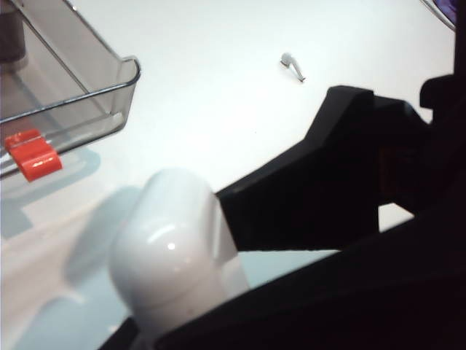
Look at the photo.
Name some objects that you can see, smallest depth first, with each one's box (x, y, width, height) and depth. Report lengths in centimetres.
- white wireless earbud: [109, 169, 139, 177], 6.0 cm
- red plastic clip: [4, 129, 59, 53], 14.5 cm
- clear plastic bin: [0, 0, 141, 176], 27.1 cm
- white wireless earbud: [280, 52, 26, 30], 41.7 cm

